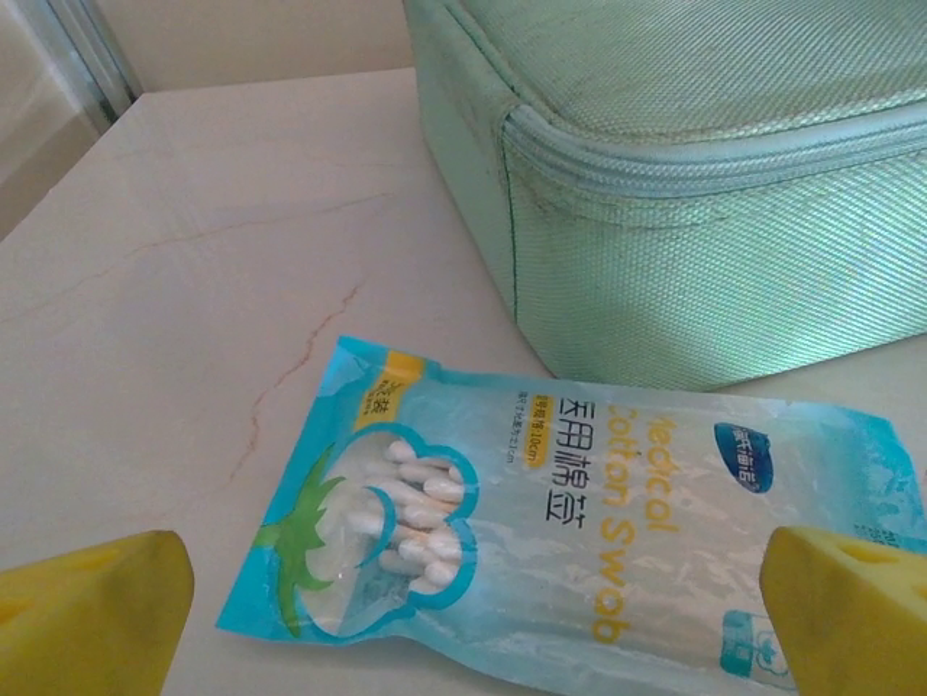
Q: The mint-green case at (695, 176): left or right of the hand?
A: Pretty sure it's right.
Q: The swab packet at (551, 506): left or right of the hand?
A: Pretty sure it's right.
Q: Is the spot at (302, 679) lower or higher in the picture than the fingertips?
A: In the picture, the spot at (302, 679) appears lower than the fingertips.
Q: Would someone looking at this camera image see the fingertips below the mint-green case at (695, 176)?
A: Yes.
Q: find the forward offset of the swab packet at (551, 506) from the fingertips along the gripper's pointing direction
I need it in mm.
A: 49 millimeters in the pointing direction.
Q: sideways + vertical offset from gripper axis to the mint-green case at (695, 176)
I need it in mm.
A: It's 49 millimeters right and 52 millimeters up.
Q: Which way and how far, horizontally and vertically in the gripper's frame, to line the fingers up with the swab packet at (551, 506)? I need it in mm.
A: It's 21 millimeters right and 32 millimeters down.
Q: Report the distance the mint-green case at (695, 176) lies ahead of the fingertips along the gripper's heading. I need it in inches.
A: 2.4 inches more.
